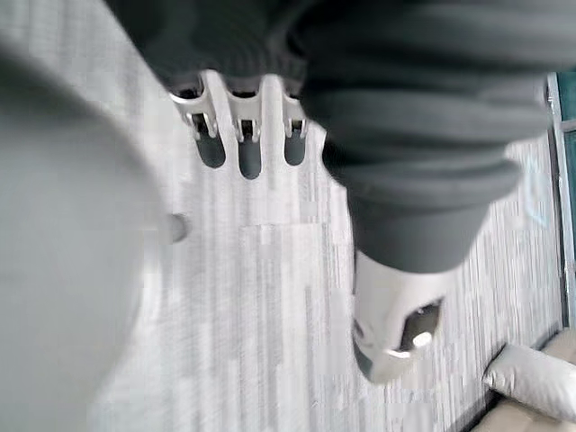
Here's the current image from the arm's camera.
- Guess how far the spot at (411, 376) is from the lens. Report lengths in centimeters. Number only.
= 105.2
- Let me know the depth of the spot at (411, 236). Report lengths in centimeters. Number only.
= 6.2
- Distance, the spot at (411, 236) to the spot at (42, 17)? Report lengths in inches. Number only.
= 27.6
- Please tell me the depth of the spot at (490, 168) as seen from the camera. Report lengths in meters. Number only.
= 0.058
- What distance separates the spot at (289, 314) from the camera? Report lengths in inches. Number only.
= 29.5
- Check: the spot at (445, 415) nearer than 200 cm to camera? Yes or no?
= yes
